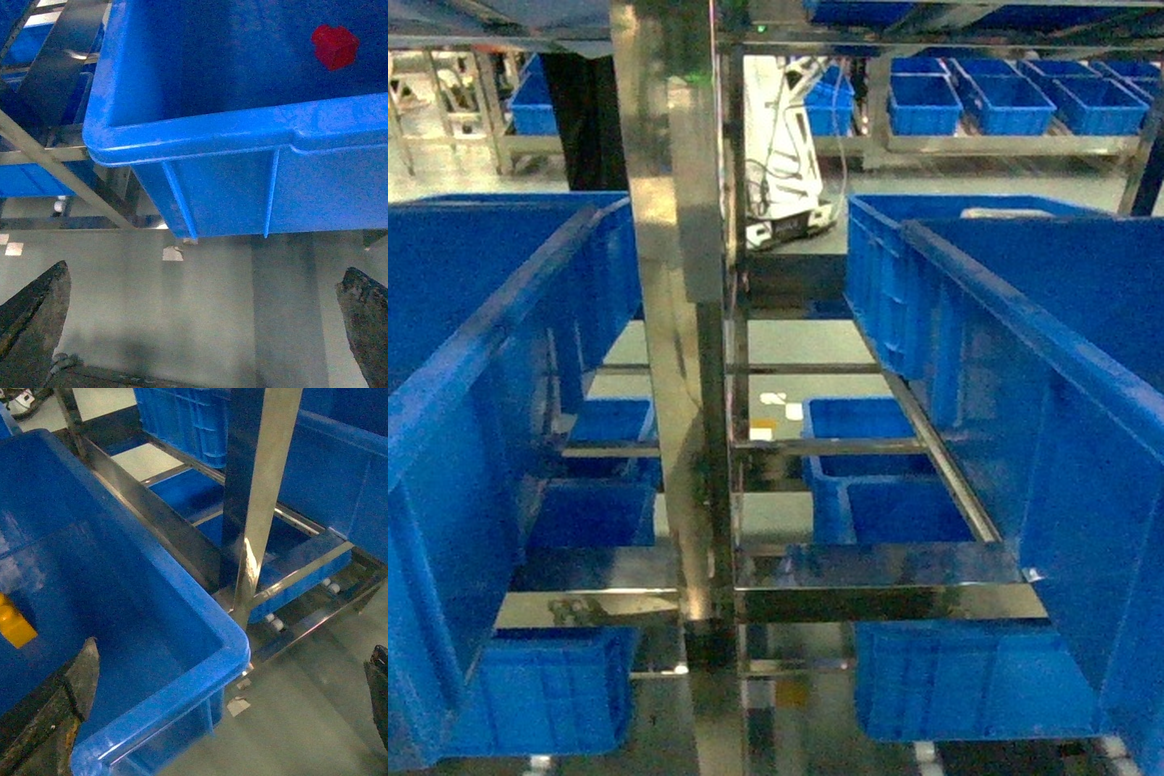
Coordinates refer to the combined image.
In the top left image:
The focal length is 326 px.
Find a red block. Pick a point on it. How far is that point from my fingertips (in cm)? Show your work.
Where the fingertips would meet: pixel (203, 274), depth: about 10.1 cm
Red block: pixel (333, 44), depth: about 38.6 cm
Ahead = object depth - fingertip depth = 38.6 - 10.1 = 28.5 cm
Right of the fingertips: about 18.1 cm
Down from the fingertips: about -21.0 cm
Straight-line distance = sqrt(ahead^2 + right^2 + down^2) = sqrt(28.5^2 + 18.1^2 + (-21.0)^2) = 39.8 cm
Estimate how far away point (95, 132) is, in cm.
18.9
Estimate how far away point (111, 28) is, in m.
0.245
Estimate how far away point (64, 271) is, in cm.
9.3
